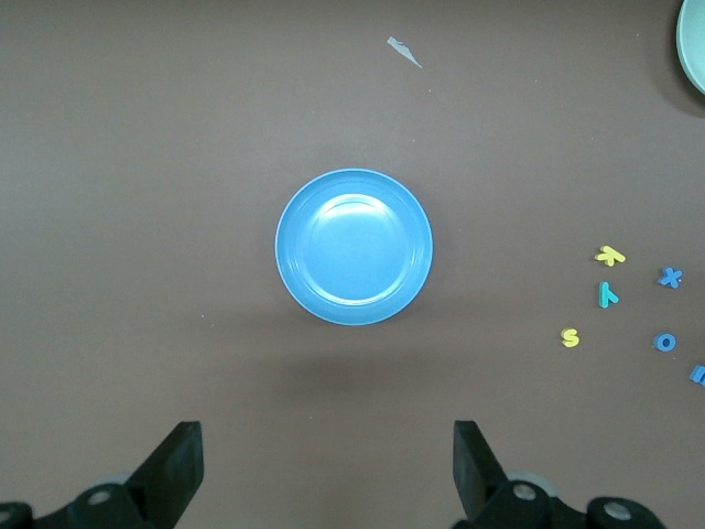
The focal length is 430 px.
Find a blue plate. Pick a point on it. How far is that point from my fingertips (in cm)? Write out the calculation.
Where the fingertips would meet: pixel (329, 430), depth ≈ 16.4 cm
Blue plate: pixel (354, 245), depth ≈ 55.2 cm
Forward = object depth - fingertip depth = 55.2 - 16.4 = 38.8 cm
Right of the fingertips ≈ 0.8 cm
Down from the fingertips ≈ -9.3 cm
Straight-line distance = √(forward² + right² + down²) = √(38.8² + 0.8² + (-9.3)²) = 39.9 cm
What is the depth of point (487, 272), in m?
0.564
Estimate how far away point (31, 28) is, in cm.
53.0
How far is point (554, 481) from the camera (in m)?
0.594
